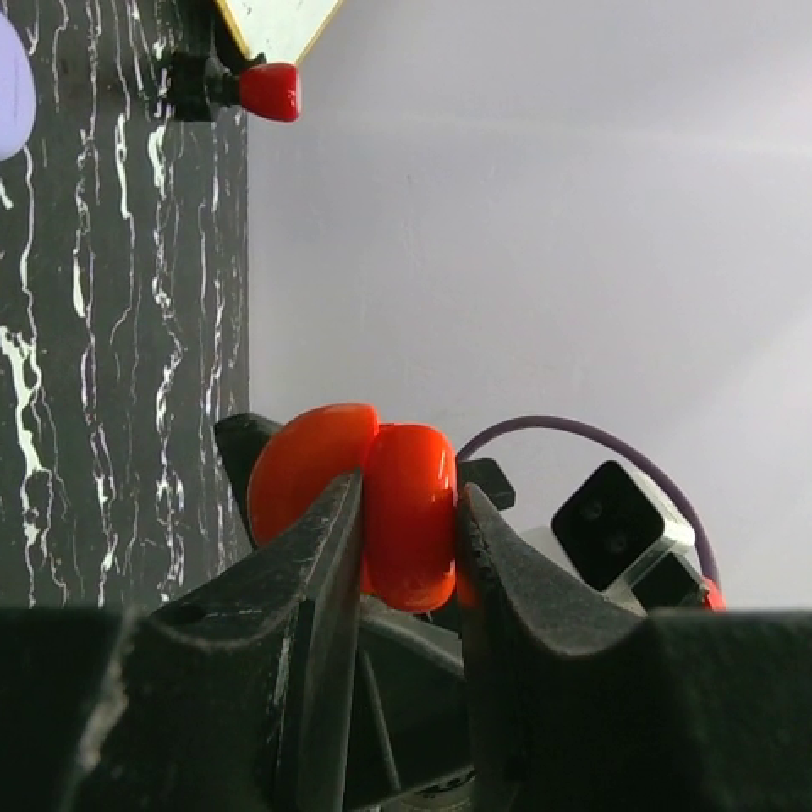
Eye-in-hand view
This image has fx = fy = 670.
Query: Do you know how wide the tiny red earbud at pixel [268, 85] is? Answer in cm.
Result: Roughly 3.9 centimetres.
